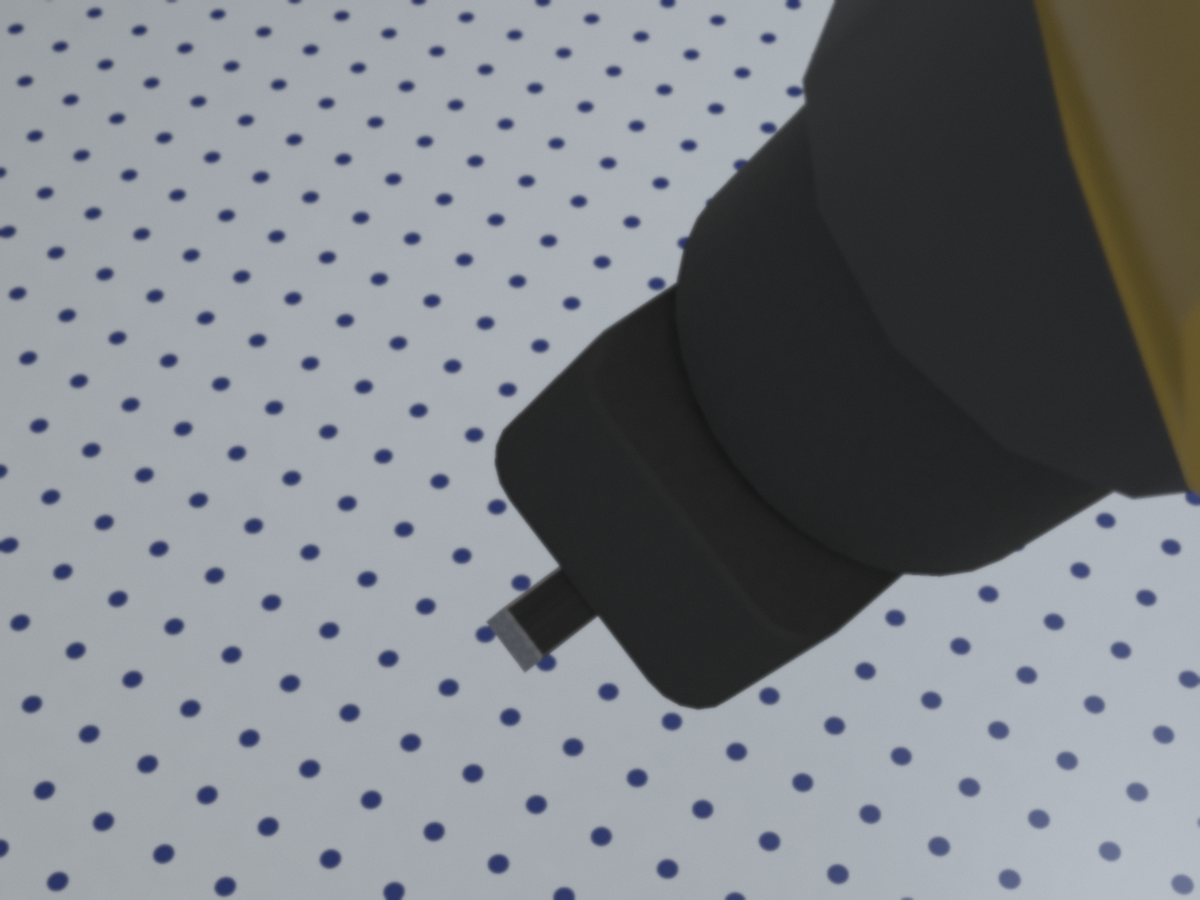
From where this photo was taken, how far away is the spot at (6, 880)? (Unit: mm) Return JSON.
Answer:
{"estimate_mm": 1659}
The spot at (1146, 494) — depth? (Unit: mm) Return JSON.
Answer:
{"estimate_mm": 246}
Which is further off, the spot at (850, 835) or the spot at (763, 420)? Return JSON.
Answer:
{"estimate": "spot at (850, 835)"}
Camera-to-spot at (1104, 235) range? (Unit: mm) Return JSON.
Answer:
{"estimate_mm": 202}
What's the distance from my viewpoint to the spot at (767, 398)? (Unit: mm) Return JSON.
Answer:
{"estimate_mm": 268}
